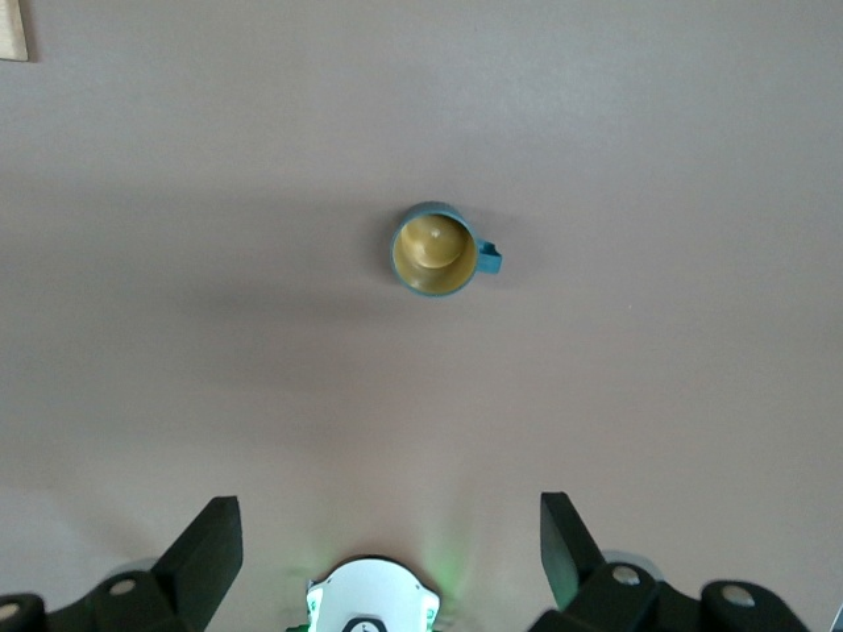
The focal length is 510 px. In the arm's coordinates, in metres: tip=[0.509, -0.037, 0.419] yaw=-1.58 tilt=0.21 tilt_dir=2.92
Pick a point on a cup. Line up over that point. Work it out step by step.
Cup: pixel (437, 249)
Going straight down, the gripper lands at: (426, 251)
Error right in the picture ≈ 0.012 m
Error up in the picture ≈ 0.002 m
Picture right, in the arm's axes = (cos(yaw), sin(yaw)) = (cos(-1.58), sin(-1.58)) = (-0.009, -1.000)
Picture up, in the arm's axes = (-sin(yaw), cos(yaw)) = (1.000, -0.009)
Move = error right × picture right + error up × picture up = 0.012 × (-0.009, -1.000) + 0.002 × (1.000, -0.009) = (0.002, -0.012) m
Target = tip + move = (0.509, -0.037) + (0.002, -0.012) = (0.511, -0.049) m
Length of the move = √(0.002² + (-0.012)²) = 0.012 m
Lined up already (within 0.02 m)? 0.012 < 0.02, so yes
